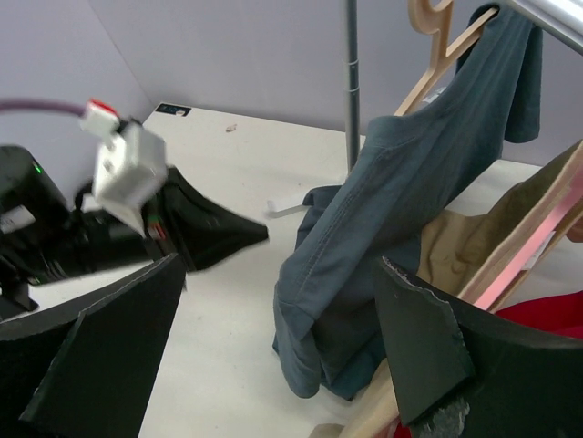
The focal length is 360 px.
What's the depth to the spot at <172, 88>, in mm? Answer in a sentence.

Seen from the camera, the spot at <172, 88> lies at a depth of 940 millimetres.

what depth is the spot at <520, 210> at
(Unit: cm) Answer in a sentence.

Seen from the camera, the spot at <520, 210> lies at a depth of 43.8 centimetres.

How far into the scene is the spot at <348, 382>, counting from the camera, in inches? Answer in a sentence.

In this image, the depth of the spot at <348, 382> is roughly 19.2 inches.

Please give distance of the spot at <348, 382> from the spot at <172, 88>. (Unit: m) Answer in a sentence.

In the real scene, the spot at <348, 382> and the spot at <172, 88> are separated by 0.832 metres, point to point.

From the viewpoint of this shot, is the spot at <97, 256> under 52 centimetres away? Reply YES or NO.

YES.

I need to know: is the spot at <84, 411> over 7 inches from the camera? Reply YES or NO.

NO.

